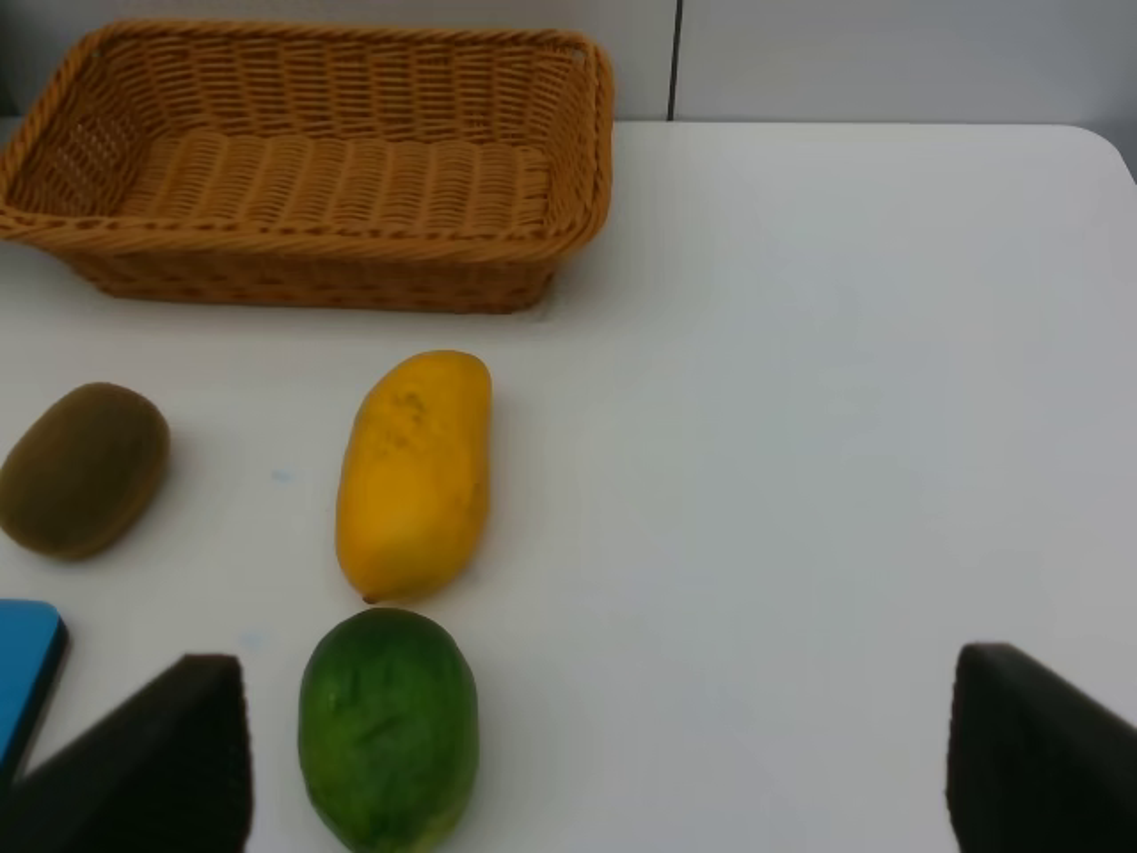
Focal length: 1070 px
Q: width of the mango in centimeters?
A: Just about 5.8 cm.
Q: Which object has the greater depth, the tan basket or the mango?
A: The tan basket.
Q: Give me the direct distance from the mango at (416, 470) to the tan basket at (310, 167). [centimeters]
A: About 26.7 cm.
